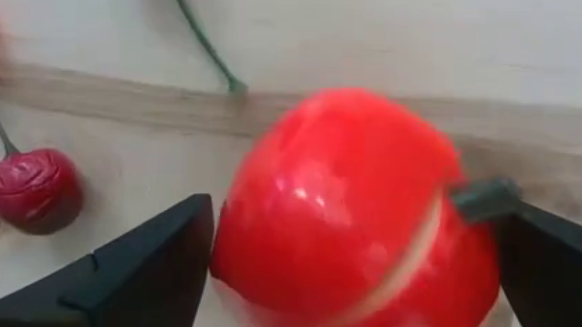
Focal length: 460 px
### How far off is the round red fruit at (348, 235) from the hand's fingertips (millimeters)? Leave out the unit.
29

